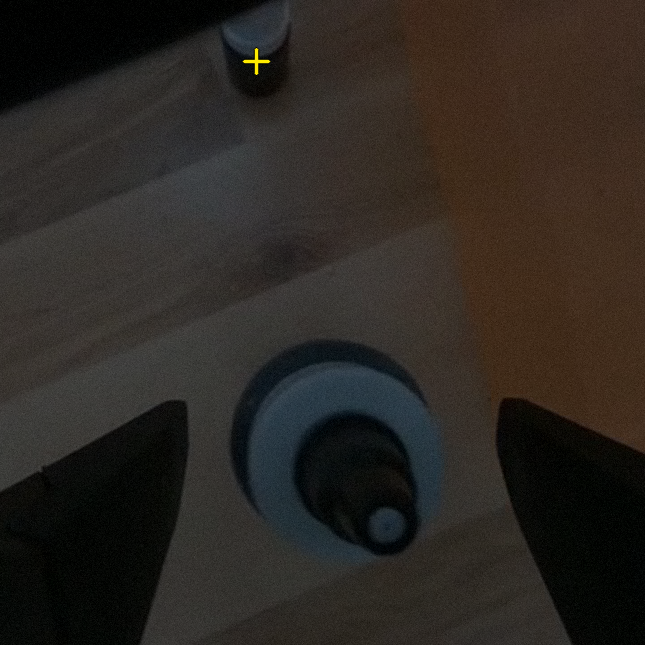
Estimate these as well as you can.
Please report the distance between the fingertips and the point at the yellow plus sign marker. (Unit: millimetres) That's about 100 millimetres.
